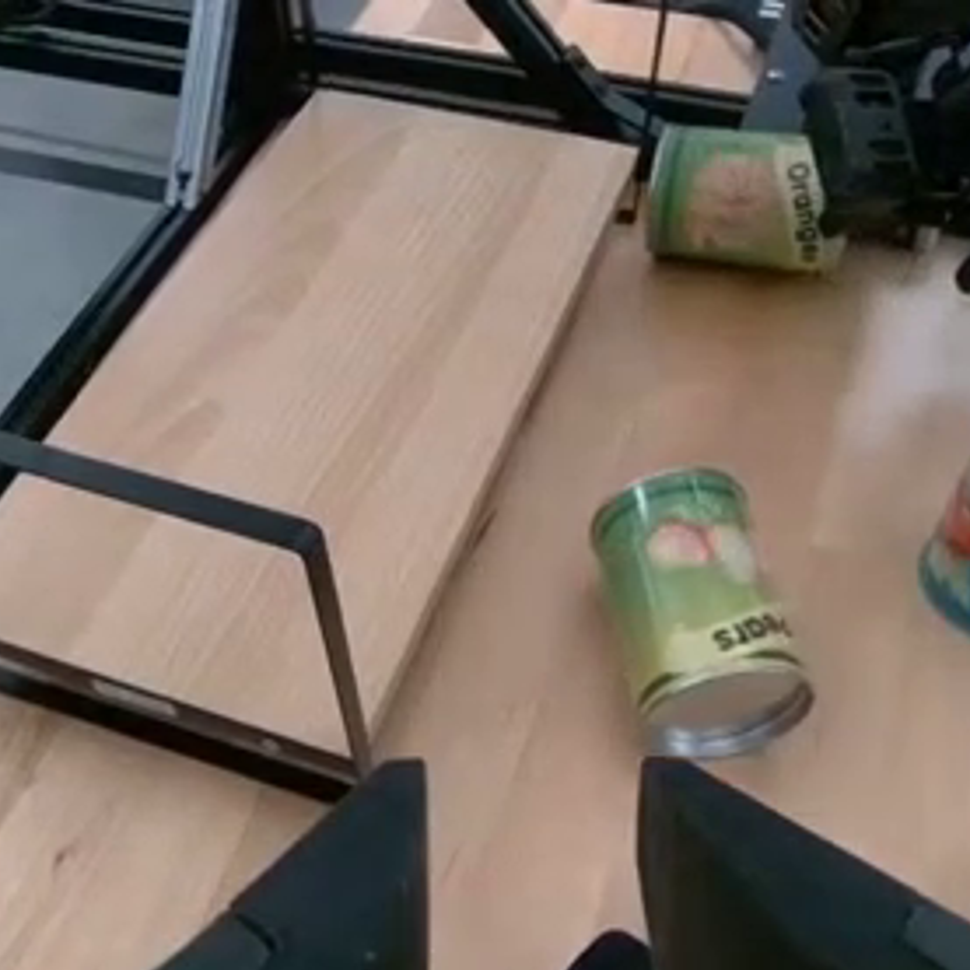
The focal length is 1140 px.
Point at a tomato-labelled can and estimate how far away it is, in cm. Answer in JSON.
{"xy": [716, 677], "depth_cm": 41.1}
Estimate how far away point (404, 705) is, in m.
0.480
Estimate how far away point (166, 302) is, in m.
0.561
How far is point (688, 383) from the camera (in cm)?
58.0
